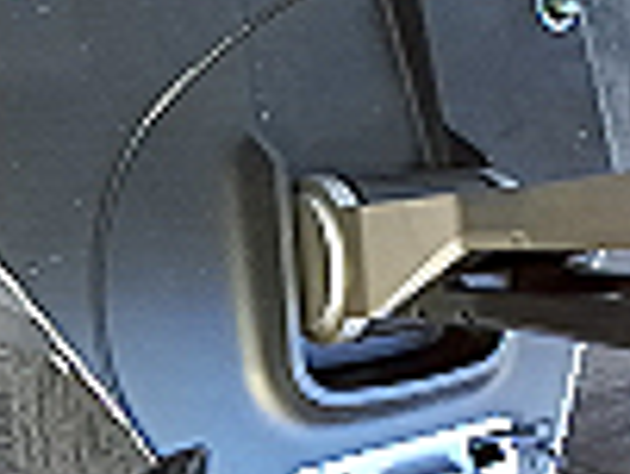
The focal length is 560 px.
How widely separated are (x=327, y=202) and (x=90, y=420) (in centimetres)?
46.3

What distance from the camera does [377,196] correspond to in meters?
0.391

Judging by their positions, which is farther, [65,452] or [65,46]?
[65,452]

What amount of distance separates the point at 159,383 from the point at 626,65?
3.572ft

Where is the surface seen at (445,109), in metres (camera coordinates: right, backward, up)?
(0.124, -0.548, 0.122)

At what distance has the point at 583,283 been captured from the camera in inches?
12.53

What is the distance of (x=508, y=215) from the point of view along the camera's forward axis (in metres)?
0.273

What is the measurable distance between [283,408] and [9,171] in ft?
0.852

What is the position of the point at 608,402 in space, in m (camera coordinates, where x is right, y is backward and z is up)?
(0.540, -1.073, -0.307)

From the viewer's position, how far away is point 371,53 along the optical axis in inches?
22.09

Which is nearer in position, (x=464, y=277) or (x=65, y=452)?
(x=464, y=277)

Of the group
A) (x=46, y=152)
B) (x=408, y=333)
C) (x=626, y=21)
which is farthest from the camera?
(x=626, y=21)

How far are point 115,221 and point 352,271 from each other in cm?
17.2

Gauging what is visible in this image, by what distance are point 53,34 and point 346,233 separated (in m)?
0.255

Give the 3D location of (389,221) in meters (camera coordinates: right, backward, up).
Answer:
(0.044, -0.336, 0.009)

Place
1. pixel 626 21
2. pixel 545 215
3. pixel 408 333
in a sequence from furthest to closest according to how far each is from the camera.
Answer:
1. pixel 626 21
2. pixel 408 333
3. pixel 545 215

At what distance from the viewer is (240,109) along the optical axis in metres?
0.450

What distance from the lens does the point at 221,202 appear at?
42.8cm

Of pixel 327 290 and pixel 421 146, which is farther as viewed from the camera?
pixel 421 146

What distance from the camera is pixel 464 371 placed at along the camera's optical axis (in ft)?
1.563

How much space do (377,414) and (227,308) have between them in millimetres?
154

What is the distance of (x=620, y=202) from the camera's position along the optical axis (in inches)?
8.97

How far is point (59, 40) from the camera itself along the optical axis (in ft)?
1.288
